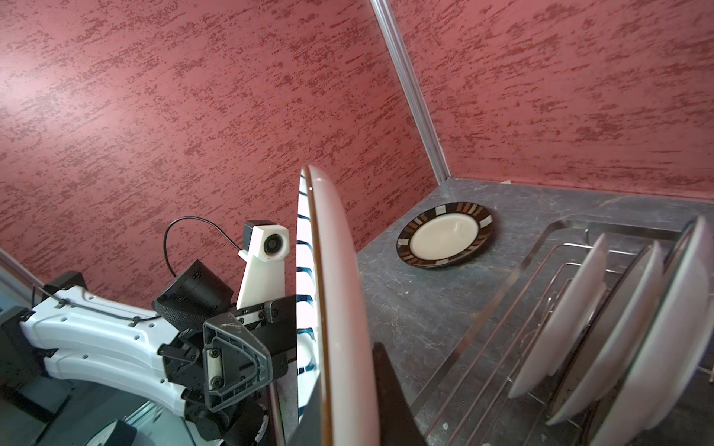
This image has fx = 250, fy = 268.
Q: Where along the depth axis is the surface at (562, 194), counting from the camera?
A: 0.53 metres.
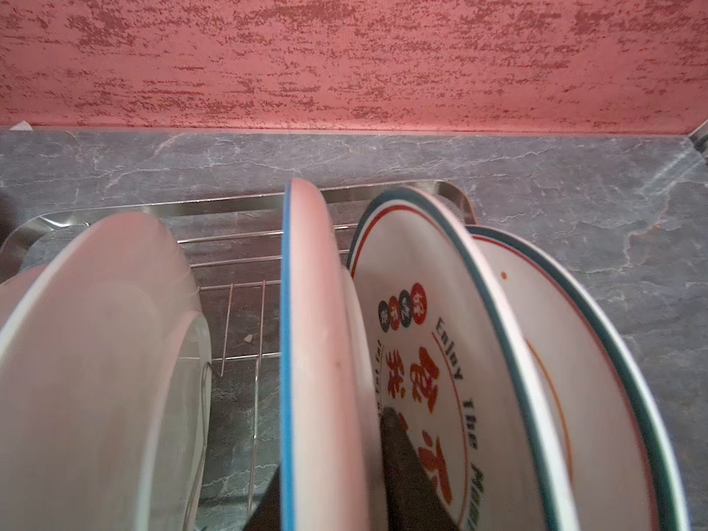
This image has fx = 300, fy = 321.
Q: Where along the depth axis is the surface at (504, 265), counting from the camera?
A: 0.13 metres.
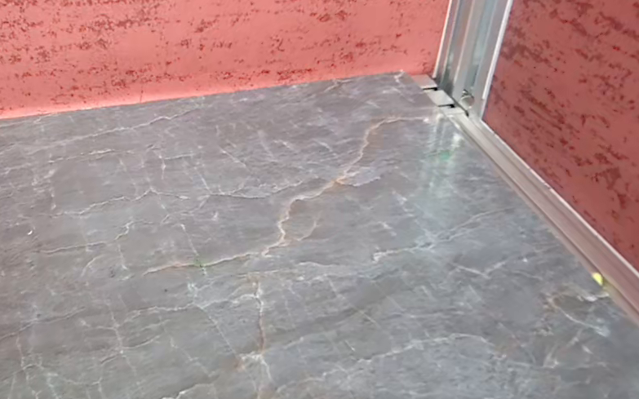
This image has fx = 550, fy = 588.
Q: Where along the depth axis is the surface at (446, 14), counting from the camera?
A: 0.51 metres.
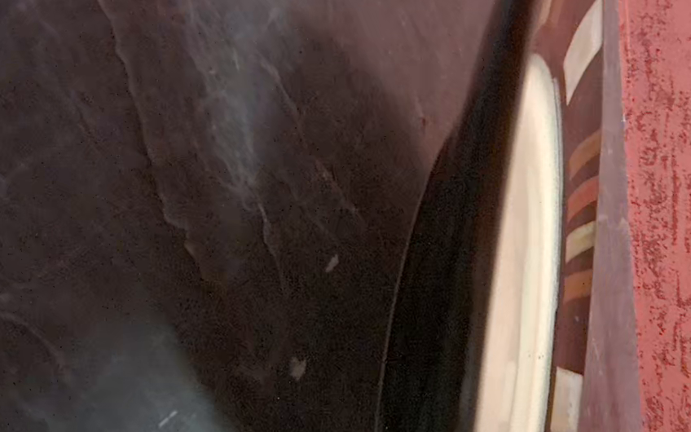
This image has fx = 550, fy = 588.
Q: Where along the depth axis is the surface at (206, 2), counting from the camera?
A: 0.13 metres.
